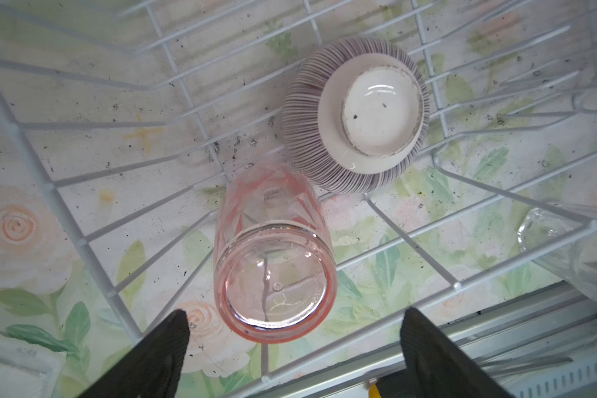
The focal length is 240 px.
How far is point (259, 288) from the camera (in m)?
0.12
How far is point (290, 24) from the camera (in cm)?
20.5
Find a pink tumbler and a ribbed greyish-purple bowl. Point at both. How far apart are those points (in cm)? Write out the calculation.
Pink tumbler: at (274, 255), depth ≈ 11.2 cm
Ribbed greyish-purple bowl: at (355, 115), depth ≈ 14.0 cm
Gap across the image ≈ 8.2 cm
Depth gap = 14.0 - 11.2 = 2.8 cm
Straight-line distance = √(gap across the image² + depth gap²) = √(8.2² + 2.8²) = 8.7 cm
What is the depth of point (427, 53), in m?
0.22
